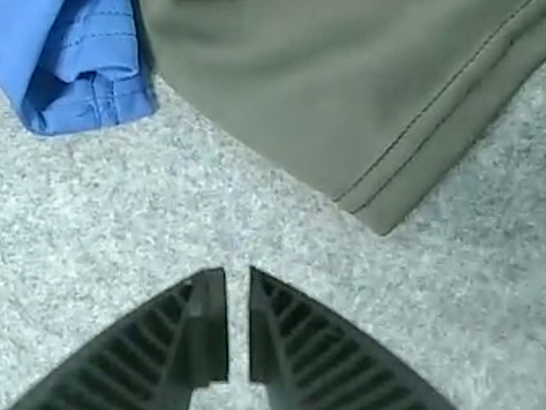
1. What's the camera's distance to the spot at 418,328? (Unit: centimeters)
Roughly 24.5 cm
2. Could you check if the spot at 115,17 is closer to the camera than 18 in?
Yes
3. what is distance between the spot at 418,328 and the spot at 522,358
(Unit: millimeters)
Roughly 35 mm
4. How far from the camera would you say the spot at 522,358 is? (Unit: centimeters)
Roughly 24.4 cm
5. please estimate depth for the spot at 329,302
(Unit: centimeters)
Roughly 24.8 cm
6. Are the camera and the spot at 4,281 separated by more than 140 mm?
Yes
